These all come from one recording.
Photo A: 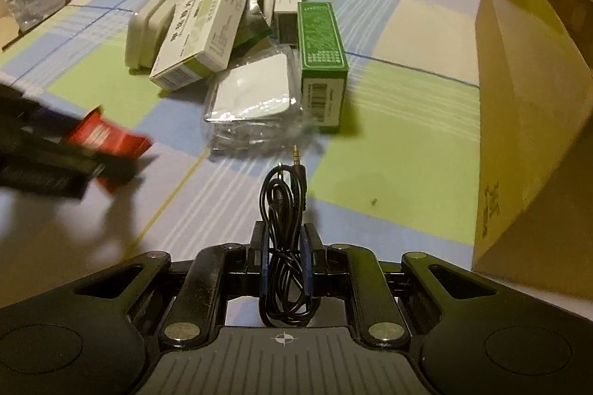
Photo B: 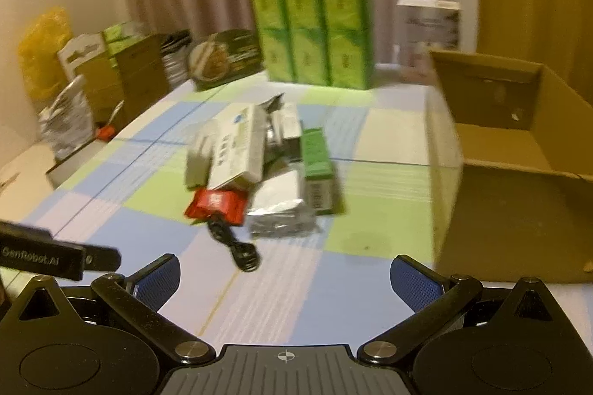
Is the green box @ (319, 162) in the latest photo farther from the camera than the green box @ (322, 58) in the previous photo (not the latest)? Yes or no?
Yes
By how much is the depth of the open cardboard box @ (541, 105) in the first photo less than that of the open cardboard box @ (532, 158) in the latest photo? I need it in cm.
26.0 cm
